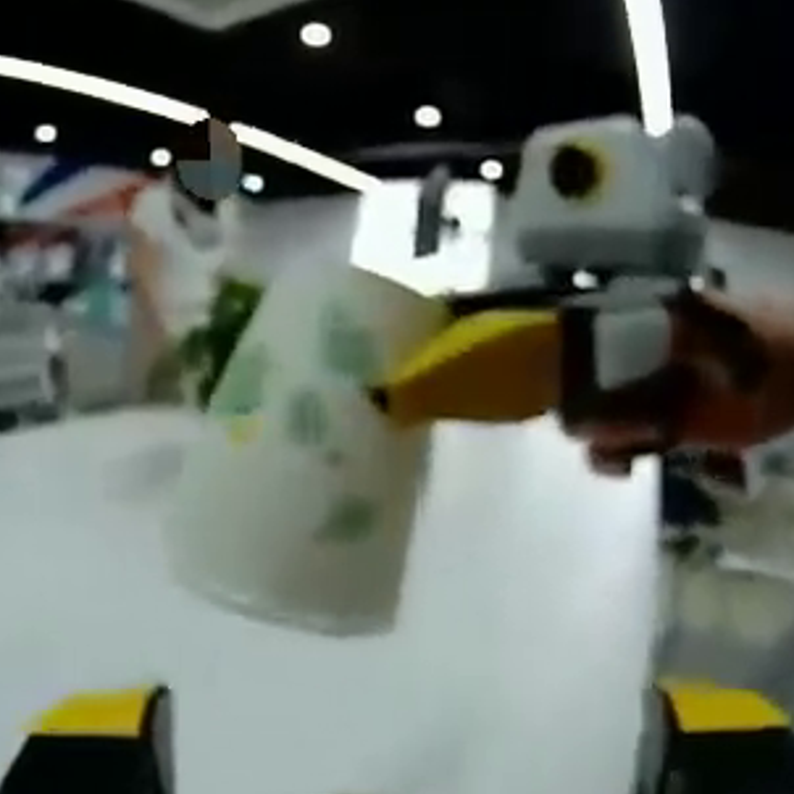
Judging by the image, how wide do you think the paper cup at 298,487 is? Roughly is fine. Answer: about 6 centimeters
